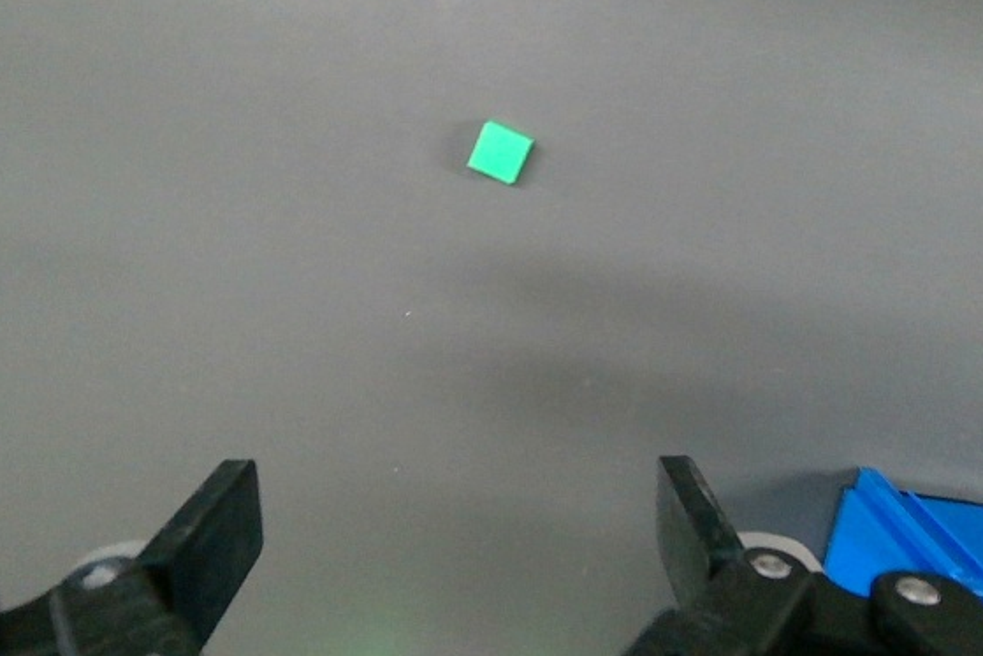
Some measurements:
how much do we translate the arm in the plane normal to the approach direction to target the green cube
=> I'd say 8 mm right and 99 mm up.
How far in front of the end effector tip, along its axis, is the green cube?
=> Roughly 350 mm.
